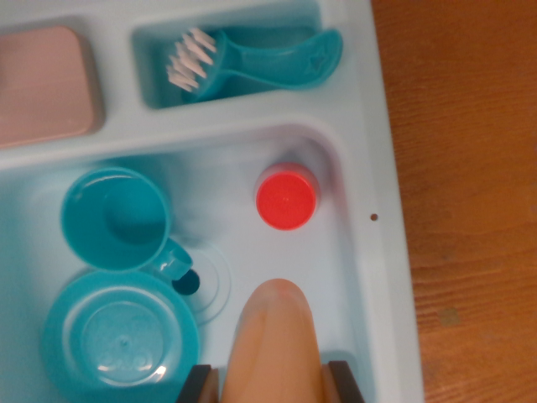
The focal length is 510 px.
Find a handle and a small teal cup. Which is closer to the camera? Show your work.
Handle: at (300, 66), depth ≈ 24.7 cm
Small teal cup: at (116, 216), depth ≈ 31.6 cm
Comparison: 24.7 < 31.6
Closer to the camera: handle
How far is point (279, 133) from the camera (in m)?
0.275
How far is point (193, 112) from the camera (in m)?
0.251
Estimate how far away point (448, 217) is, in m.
0.353
